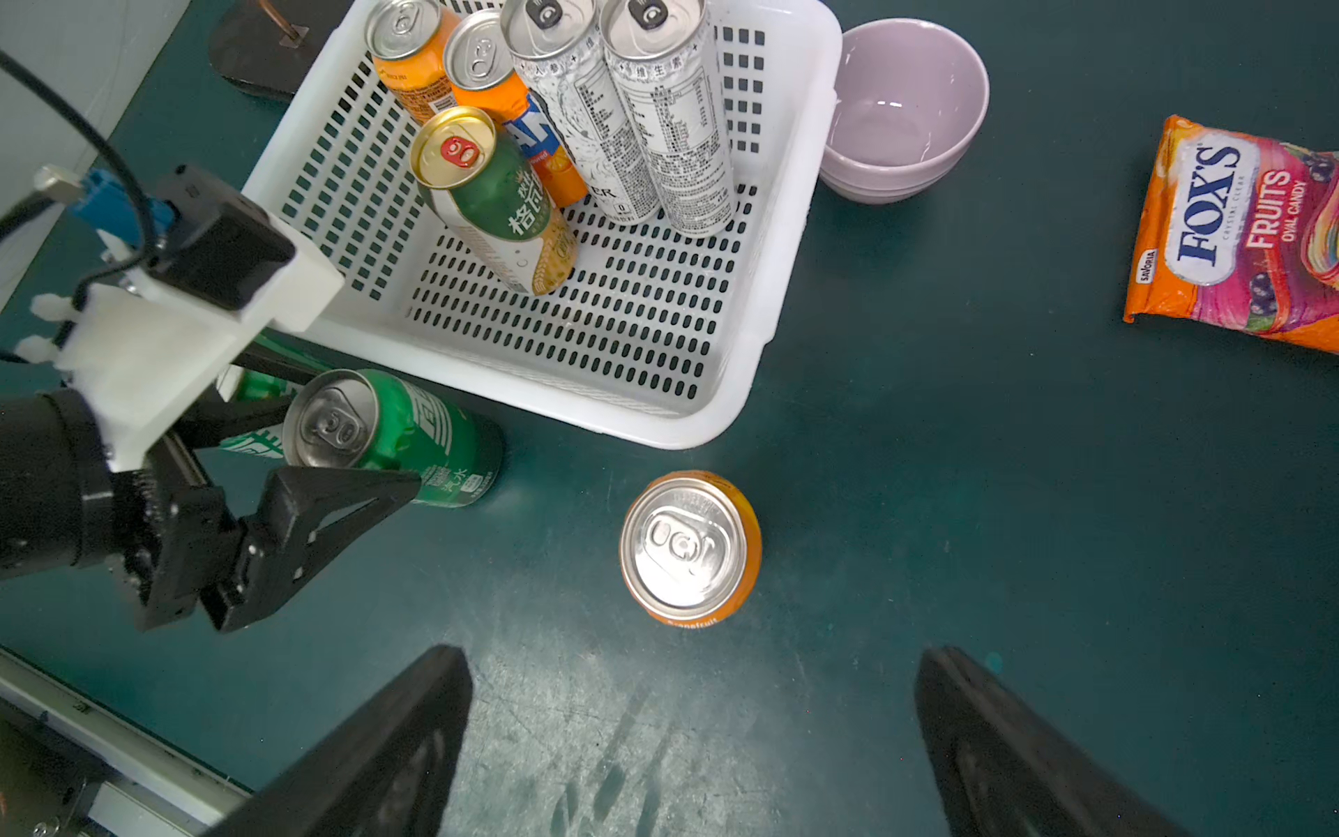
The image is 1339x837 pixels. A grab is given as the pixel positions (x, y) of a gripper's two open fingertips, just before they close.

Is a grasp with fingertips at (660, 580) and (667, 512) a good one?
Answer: No

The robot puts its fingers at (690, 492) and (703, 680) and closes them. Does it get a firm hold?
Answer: No

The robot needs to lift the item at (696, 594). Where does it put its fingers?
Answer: [[687, 647], [704, 458]]

